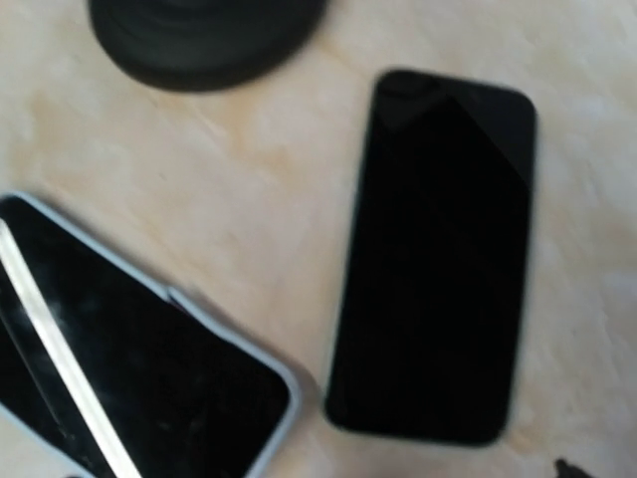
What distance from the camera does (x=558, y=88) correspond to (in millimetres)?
213

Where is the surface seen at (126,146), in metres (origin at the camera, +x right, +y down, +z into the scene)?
(-0.078, -0.039, 0.204)

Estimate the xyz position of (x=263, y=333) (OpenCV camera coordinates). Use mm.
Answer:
(-19, 35, 189)

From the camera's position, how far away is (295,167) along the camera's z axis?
20.3 cm

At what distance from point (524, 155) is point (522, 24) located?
0.073 metres

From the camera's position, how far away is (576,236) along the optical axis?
0.199 m

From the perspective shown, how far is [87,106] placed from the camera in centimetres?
20.8

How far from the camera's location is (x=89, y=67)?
0.212m

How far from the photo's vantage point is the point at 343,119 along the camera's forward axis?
0.681 ft

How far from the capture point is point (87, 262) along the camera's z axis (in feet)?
0.602

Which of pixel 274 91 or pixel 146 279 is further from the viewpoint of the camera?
pixel 274 91

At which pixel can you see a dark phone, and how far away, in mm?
[433, 259], 188 mm

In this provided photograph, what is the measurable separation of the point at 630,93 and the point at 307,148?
158 mm

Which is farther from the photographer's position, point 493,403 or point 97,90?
point 97,90

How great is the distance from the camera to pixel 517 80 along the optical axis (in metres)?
0.214

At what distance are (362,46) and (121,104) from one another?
10.8 cm

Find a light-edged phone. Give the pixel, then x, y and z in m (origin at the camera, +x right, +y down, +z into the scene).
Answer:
(130, 369), at (-0.066, 0.047, 0.175)

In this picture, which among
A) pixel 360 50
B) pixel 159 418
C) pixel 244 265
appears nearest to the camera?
pixel 159 418
